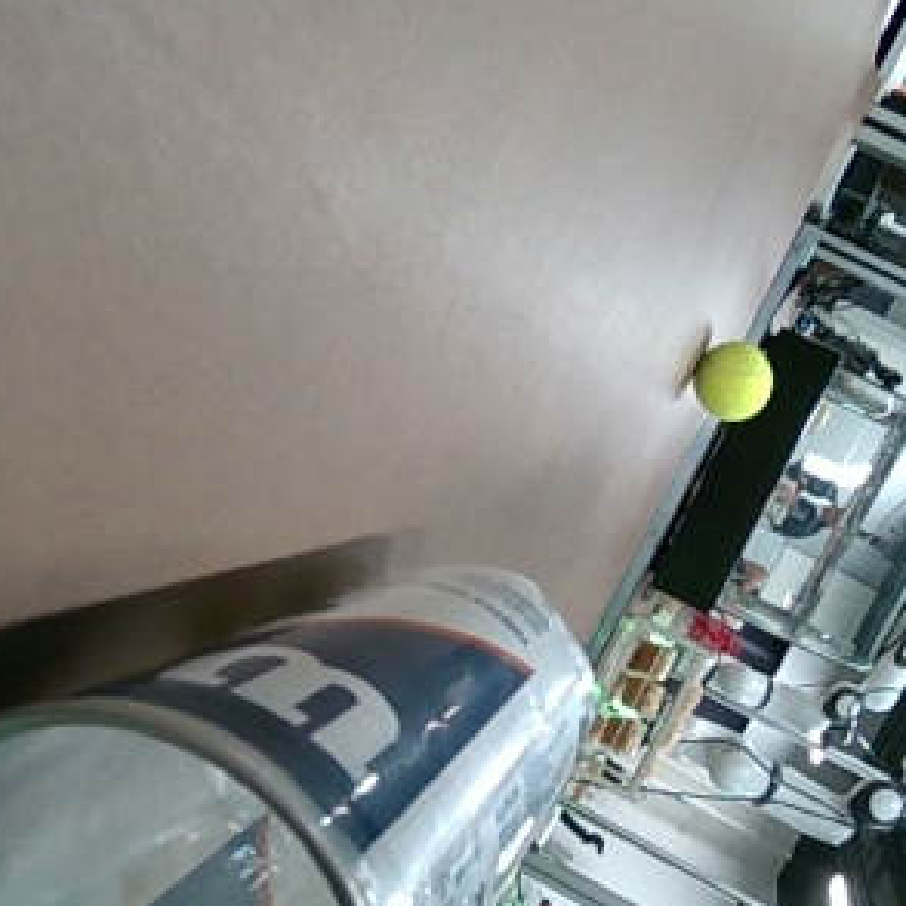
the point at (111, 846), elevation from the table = 0.02 m.
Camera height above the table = 0.08 m.
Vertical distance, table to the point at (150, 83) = 0.00 m.
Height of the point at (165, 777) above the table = 0.02 m.
